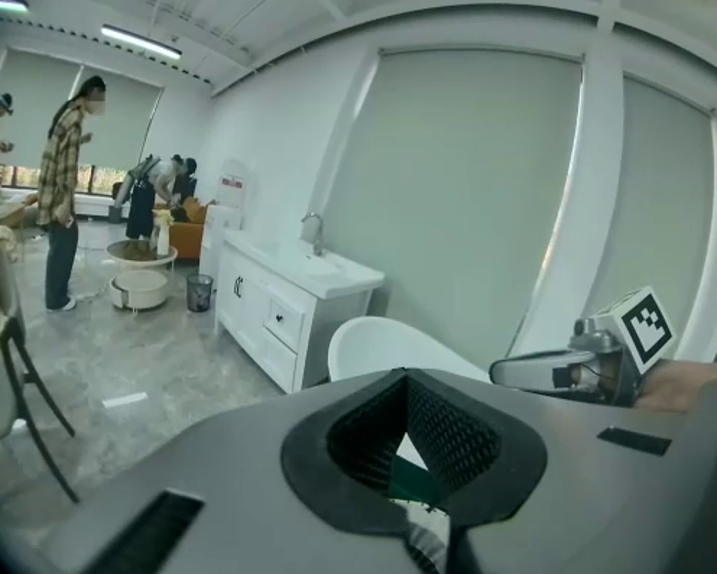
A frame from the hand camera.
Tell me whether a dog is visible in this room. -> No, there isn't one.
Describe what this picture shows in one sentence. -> A wide-angle view over a grey gripper shows a bright room with a white sink cabinet, covered windows, a shiny grey floor and several people standing in the background on the left.
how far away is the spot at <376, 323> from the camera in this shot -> roughly 1.07 m
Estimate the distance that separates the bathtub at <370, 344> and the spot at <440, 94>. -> roughly 1.69 m
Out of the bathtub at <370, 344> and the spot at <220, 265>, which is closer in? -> the bathtub at <370, 344>
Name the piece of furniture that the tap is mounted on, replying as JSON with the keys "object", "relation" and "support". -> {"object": "tap", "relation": "on", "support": "white cabinet with a sink"}
